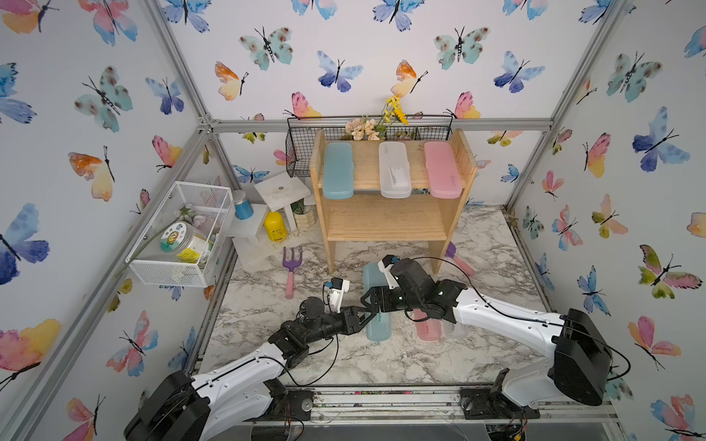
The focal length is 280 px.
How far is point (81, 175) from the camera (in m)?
0.574
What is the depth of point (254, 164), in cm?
110.5
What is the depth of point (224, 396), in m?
0.468
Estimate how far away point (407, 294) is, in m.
0.666
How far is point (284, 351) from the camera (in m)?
0.603
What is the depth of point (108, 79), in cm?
62.6
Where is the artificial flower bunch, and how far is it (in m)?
(364, 128), 0.825 m
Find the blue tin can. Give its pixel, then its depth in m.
(243, 208), 0.956 m
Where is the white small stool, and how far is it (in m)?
(280, 190), 0.970 m
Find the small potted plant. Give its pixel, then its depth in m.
(304, 215), 1.088 m
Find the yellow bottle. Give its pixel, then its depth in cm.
(276, 228), 103.7 cm
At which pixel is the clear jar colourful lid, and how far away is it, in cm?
(178, 237), 64.2 cm
